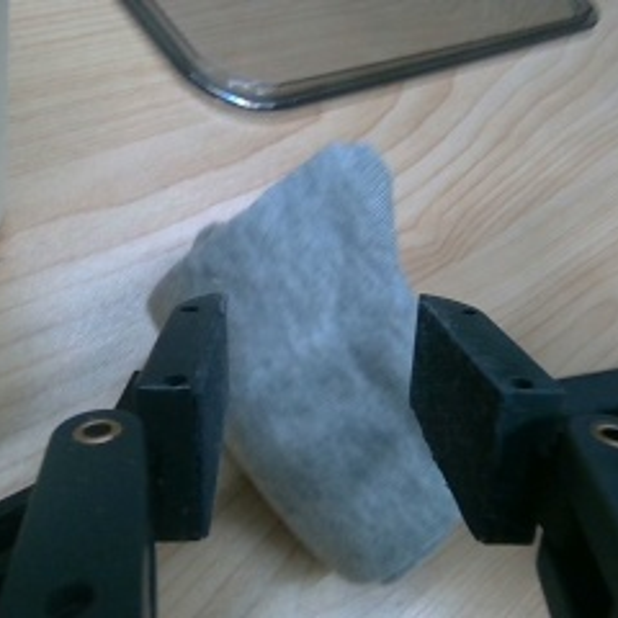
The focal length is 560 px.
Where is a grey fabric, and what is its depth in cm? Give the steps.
Location: (299, 263)
Edge pixels: (250, 208), (440, 539)
Size in pixels = √((440 − 250)² + (539 − 208)²) = 382 px
Actual size ≈ 6.9 cm
Depth = focal length × actual size ÷ size in pixels = 560 × 6.9 ÷ 382 = 10.1 cm
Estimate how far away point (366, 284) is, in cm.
10.6
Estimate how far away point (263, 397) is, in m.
0.10
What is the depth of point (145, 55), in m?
0.19
